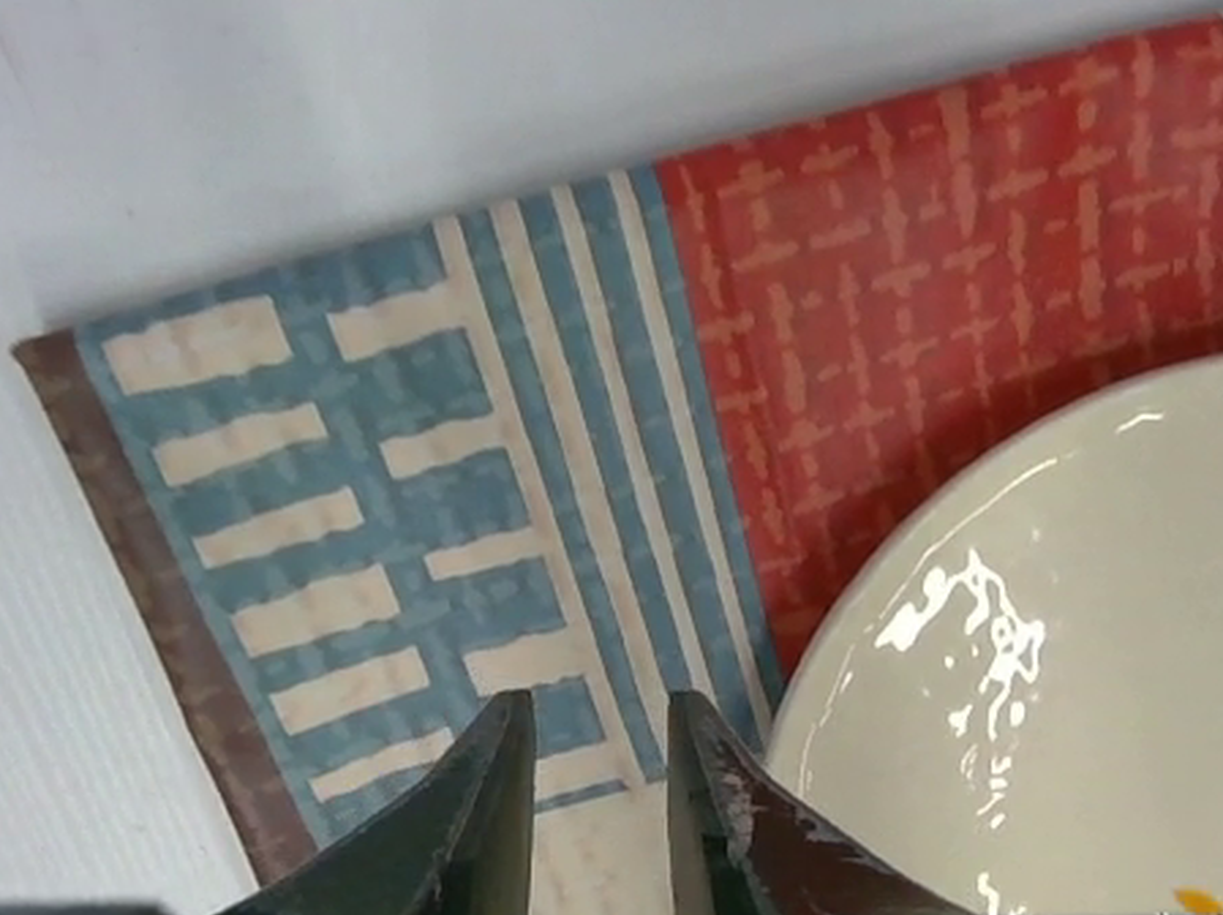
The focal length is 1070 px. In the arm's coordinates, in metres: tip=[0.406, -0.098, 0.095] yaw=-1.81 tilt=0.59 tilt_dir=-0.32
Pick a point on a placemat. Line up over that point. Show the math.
Placemat: pixel (576, 445)
Where the gripper would land: (581, 561)
Offset right in the image ≈ -0.001 m
Offset up in the image ≈ 0.025 m
Image right, in the arm's axes = (cos(yaw), sin(yaw)) = (cos(-1.81), sin(-1.81)) = (-0.237, -0.972)
Image up, in the arm's axes = (-sin(yaw), cos(yaw)) = (0.972, -0.237)
Move = offset right × image right + offset up × image up = -0.001 × (-0.237, -0.972) + 0.025 × (0.972, -0.237) = (0.025, -0.005) m
New position = tip + move = (0.406, -0.098) + (0.025, -0.005) = (0.431, -0.103) m
Length of the move = √(0.025² + (-0.005)²) = 0.025 m
Lined up already (within 0.02 m)? 0.025 ≥ 0.02, so no
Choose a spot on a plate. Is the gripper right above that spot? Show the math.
Plate: pixel (1145, 676)
Where the gripper would land: (581, 561)
Offset right in the image ≈ 0.122 m
Offset up in the image ≈ -0.028 m
Image right, in the arm's axes = (cos(yaw), sin(yaw)) = (cos(-1.81), sin(-1.81)) = (-0.237, -0.972)
Image up, in the arm's axes = (-sin(yaw), cos(yaw)) = (0.972, -0.237)
Move = offset right × image right + offset up × image up = 0.122 × (-0.237, -0.972) + (-0.028) × (0.972, -0.237) = (-0.056, -0.112) m
New position = tip + move = (0.406, -0.098) + (-0.056, -0.112) = (0.350, -0.210) m
Length of the move = √((-0.056)² + (-0.112)²) = 0.125 m
Lined up (within 0.02 m)? 0.125 ≥ 0.02, so no
